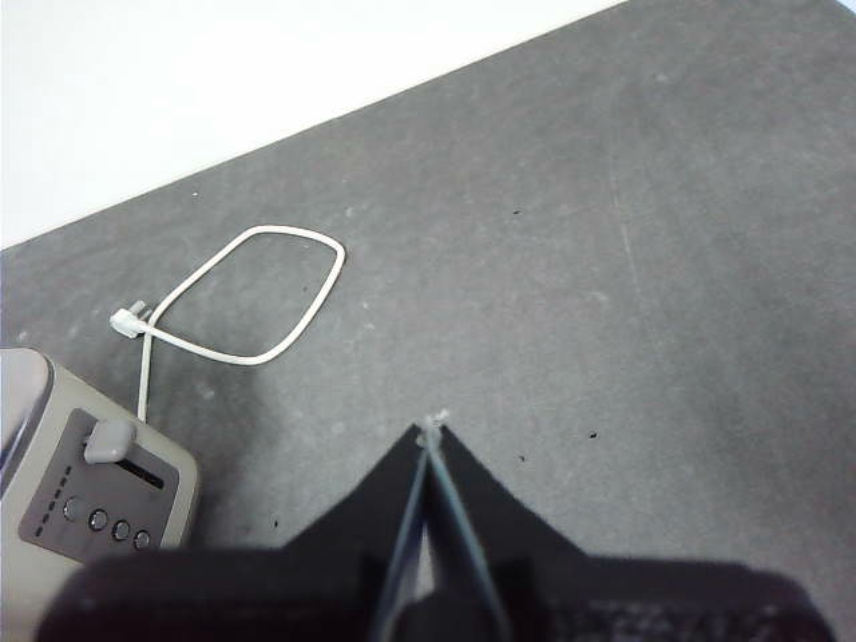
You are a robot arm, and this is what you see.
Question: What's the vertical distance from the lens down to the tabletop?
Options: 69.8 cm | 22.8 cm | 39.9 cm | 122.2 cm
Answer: 39.9 cm

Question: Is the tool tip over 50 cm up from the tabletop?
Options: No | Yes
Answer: No

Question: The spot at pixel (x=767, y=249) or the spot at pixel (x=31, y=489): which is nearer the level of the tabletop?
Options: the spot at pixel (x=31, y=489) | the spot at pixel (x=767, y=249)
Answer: the spot at pixel (x=767, y=249)

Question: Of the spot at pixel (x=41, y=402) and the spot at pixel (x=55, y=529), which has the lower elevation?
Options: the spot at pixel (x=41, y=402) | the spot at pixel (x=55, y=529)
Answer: the spot at pixel (x=55, y=529)

